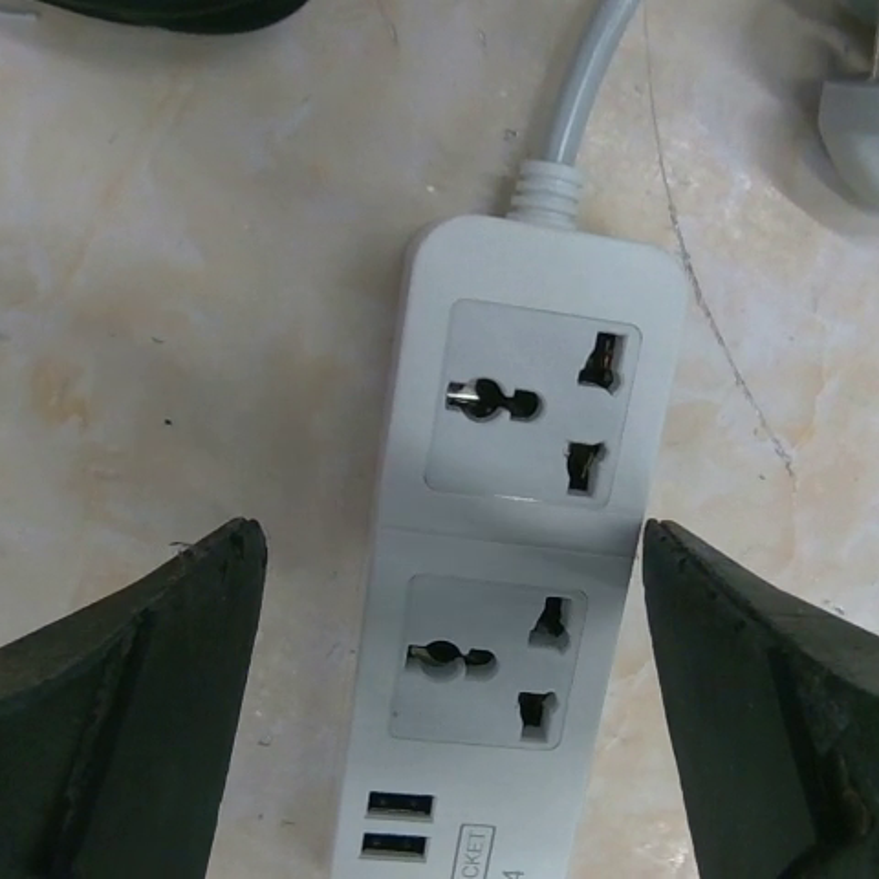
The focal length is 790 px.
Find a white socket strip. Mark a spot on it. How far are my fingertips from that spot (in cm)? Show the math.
Where the fingertips would meet: at (452, 542), depth ≈ 14.9 cm
White socket strip: at (544, 310), depth ≈ 13.3 cm
Ahead = object depth - fingertip depth = 13.3 - 14.9 = -1.6 cm
Right of the fingertips ≈ 1.6 cm
Down from the fingertips ≈ -4.1 cm
Straight-line distance = sqrt(ahead^2 + right^2 + down^2) = sqrt((-1.6)^2 + 1.6^2 + (-4.1)^2) = 4.7 cm
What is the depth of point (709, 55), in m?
0.157
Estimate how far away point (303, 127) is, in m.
0.153
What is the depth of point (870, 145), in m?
0.144
